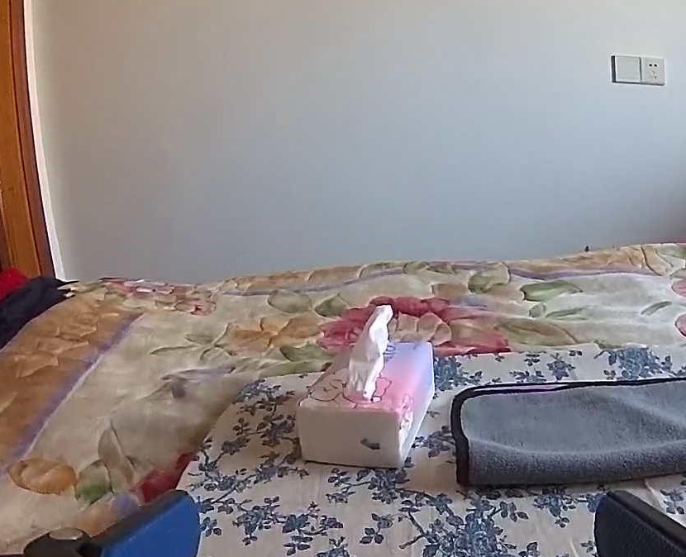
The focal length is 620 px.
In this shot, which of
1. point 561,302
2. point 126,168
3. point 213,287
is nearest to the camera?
point 561,302

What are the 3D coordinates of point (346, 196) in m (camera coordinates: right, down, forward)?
(0.009, -0.240, 1.795)

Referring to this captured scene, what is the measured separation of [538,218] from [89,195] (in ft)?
4.600

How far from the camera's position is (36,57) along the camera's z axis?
176.3cm

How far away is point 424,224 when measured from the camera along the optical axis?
5.878 feet

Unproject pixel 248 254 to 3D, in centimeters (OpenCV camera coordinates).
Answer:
(-29.0, -7.4, 187.7)

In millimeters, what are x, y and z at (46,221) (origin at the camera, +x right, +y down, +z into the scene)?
(-978, -210, 1865)

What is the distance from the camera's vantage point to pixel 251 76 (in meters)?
1.727

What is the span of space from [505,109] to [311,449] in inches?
56.01

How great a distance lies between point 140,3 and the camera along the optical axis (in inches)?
66.64

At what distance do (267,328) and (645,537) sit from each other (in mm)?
812

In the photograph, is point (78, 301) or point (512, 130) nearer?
point (78, 301)

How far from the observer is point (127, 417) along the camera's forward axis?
638 mm

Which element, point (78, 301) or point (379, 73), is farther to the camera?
point (379, 73)

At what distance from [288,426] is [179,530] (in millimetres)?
447

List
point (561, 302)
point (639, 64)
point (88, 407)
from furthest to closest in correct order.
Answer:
point (639, 64) > point (561, 302) > point (88, 407)

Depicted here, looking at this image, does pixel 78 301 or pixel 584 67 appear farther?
pixel 584 67

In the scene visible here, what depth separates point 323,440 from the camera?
484 mm

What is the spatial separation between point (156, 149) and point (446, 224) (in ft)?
2.980

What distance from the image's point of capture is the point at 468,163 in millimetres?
1727

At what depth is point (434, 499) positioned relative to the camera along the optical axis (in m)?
0.424

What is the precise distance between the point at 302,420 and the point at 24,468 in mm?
302

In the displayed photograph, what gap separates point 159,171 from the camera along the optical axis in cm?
183.4
